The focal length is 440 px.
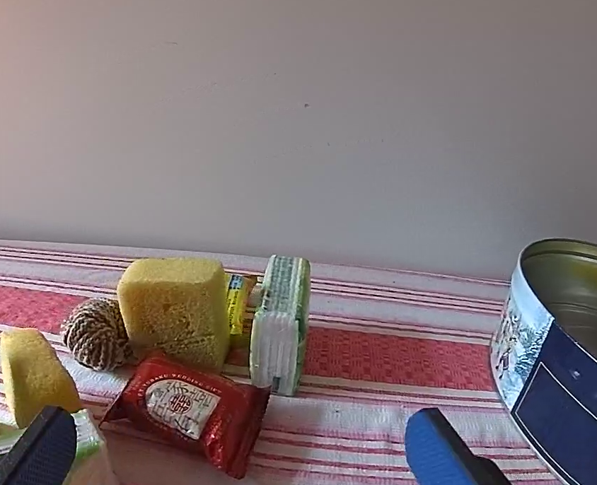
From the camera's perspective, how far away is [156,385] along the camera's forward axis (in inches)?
7.17

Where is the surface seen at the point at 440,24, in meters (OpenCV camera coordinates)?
(0.120, -0.179, 0.313)

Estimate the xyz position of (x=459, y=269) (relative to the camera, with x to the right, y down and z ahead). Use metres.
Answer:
(0.155, 0.022, 0.398)

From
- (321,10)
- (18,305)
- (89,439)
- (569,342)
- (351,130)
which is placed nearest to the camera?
(89,439)

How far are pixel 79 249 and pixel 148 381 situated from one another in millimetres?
246

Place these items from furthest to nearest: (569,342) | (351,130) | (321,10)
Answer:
(351,130), (321,10), (569,342)

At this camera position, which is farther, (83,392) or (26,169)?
(26,169)

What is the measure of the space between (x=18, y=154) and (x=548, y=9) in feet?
1.693

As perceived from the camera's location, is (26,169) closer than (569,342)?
No

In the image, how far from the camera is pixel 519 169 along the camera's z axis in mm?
356

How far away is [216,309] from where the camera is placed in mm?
216

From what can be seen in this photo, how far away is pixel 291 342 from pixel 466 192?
0.781 feet

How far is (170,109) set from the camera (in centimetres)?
35.0

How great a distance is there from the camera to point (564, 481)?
174 mm

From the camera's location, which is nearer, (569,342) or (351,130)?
(569,342)

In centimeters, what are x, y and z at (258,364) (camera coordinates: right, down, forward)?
(-2.0, 6.3, 22.0)

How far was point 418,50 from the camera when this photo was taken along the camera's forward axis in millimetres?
324

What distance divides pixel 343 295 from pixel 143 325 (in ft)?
0.554

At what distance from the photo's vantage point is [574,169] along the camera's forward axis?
0.352 meters

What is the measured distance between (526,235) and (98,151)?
408 mm

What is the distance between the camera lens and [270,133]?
1.170 feet

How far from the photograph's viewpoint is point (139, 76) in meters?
0.338

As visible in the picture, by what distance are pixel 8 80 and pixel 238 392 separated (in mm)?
370
